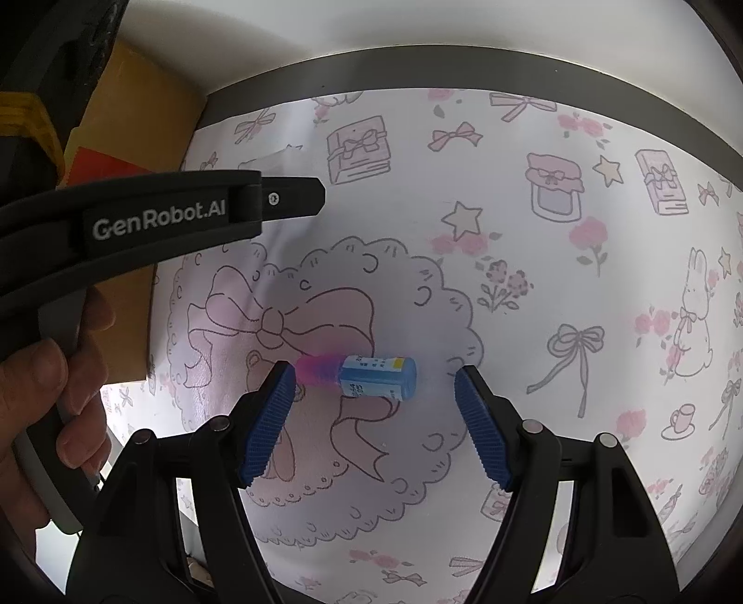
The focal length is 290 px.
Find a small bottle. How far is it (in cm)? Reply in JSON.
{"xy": [360, 376], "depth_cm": 12.5}
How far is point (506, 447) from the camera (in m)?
0.07
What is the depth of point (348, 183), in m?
0.15
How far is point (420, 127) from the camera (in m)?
0.14
